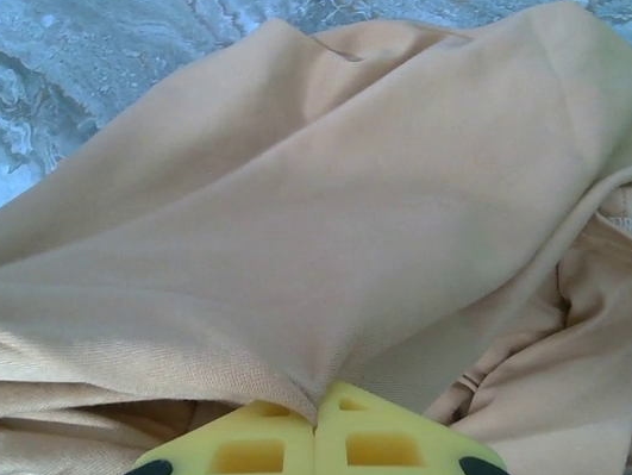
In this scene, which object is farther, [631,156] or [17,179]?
[17,179]

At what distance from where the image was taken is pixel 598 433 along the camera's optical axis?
170mm

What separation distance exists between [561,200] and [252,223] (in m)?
0.116

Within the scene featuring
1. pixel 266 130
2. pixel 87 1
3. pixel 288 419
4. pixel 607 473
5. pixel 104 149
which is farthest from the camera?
pixel 87 1

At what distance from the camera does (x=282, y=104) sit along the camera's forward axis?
219mm

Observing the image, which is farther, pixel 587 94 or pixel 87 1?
pixel 87 1

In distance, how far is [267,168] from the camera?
0.573 ft

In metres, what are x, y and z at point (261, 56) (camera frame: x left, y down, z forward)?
(0.026, -0.088, 0.223)

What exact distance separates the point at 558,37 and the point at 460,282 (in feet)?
0.444

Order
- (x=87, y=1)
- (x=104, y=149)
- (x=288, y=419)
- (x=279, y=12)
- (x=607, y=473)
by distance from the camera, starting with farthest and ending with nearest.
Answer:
(x=87, y=1), (x=279, y=12), (x=104, y=149), (x=607, y=473), (x=288, y=419)

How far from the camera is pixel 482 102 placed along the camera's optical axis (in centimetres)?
19.5

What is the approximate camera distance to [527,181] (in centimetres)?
17.9

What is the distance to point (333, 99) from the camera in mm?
220

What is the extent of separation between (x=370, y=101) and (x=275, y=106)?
0.049 meters

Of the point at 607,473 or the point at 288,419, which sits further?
the point at 607,473

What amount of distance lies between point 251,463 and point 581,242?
0.169 meters

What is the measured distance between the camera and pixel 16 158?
0.310 meters

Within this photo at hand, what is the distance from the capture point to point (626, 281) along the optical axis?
0.595 feet

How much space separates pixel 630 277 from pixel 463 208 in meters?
0.075

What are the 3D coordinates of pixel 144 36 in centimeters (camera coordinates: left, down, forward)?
(11.5, -13.5, 30.7)

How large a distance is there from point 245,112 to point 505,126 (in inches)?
4.39

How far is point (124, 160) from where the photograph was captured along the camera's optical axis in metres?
0.192

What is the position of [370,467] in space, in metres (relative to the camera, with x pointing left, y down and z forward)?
(-0.007, 0.031, 0.063)
